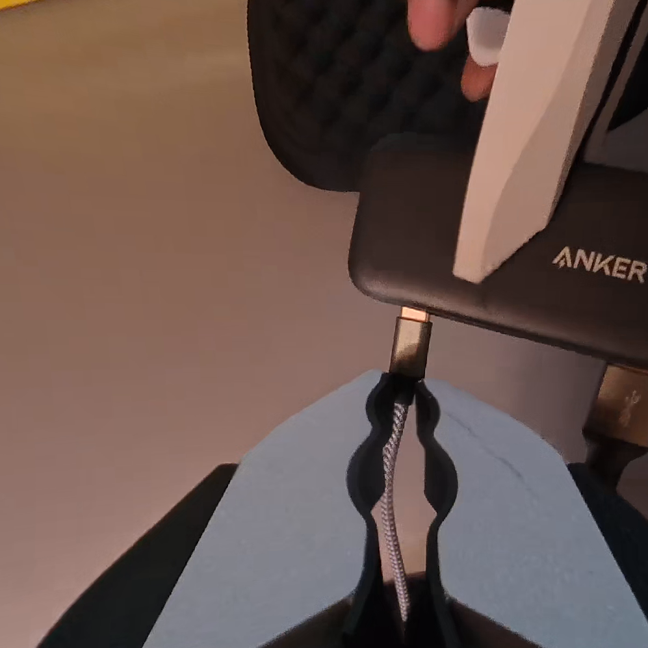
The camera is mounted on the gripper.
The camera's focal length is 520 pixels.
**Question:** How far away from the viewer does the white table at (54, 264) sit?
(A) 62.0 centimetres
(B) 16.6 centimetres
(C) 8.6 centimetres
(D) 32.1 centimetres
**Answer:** (D) 32.1 centimetres

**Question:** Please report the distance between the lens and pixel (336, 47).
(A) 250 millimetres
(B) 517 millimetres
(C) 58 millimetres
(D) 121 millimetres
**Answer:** (A) 250 millimetres

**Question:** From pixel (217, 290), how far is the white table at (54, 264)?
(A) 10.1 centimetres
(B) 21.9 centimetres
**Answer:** (A) 10.1 centimetres

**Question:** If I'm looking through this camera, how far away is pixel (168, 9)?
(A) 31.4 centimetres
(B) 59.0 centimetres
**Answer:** (A) 31.4 centimetres

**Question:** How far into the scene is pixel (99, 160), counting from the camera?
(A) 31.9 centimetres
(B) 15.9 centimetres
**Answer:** (A) 31.9 centimetres

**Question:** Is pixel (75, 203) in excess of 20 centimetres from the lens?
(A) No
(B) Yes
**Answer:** (B) Yes

